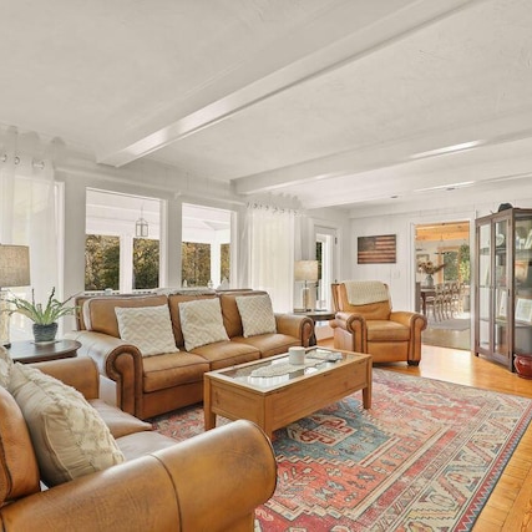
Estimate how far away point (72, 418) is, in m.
0.97
